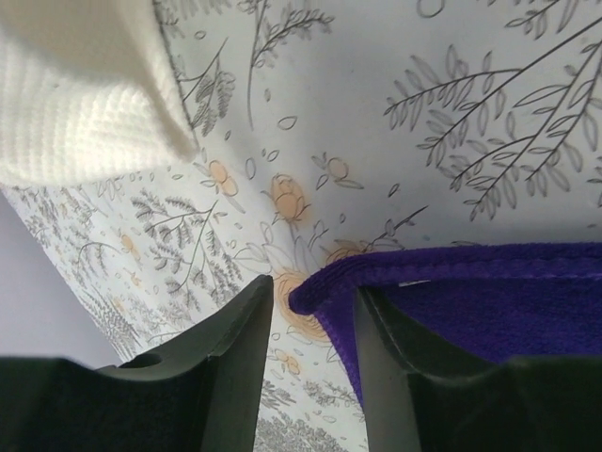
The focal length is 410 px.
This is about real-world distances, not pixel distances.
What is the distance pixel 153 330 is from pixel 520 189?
0.32m

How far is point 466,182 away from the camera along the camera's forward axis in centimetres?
10.6

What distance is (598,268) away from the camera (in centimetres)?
8.8

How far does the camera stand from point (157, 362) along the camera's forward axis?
0.236ft

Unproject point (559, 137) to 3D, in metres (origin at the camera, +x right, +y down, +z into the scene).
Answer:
(0.058, -0.020, 0.087)

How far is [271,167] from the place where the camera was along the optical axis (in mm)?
152

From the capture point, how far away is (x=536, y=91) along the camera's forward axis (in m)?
0.09

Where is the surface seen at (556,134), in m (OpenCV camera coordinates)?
(0.057, -0.021, 0.087)

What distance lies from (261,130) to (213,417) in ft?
0.34

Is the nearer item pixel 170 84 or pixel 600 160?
pixel 600 160

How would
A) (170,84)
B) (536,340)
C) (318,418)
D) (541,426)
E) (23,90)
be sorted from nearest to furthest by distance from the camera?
(541,426) < (536,340) < (23,90) < (170,84) < (318,418)

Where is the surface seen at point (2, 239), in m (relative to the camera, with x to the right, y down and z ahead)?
(-0.330, 0.015, 0.459)

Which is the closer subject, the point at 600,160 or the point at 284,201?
the point at 600,160

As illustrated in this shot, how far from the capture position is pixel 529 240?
0.338ft

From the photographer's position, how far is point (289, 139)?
5.50 inches

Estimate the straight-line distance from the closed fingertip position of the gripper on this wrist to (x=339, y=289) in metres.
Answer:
0.01

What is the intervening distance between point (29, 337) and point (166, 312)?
0.28 meters

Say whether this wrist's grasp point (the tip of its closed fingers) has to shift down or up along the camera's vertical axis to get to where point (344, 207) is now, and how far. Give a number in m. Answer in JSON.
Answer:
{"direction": "up", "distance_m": 0.027}

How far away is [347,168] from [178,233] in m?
0.13

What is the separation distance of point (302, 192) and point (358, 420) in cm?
12.7

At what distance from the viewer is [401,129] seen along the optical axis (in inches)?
4.37

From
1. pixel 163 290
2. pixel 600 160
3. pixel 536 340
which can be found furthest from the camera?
pixel 163 290

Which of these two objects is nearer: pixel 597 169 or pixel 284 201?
pixel 597 169

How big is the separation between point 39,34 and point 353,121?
9.3 cm

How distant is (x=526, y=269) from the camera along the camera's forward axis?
9.8 centimetres

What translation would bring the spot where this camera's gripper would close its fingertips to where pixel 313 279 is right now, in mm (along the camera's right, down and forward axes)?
(0, -1, 4)

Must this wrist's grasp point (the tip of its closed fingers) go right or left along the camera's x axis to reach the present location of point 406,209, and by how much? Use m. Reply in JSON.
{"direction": "right", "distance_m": 0.028}
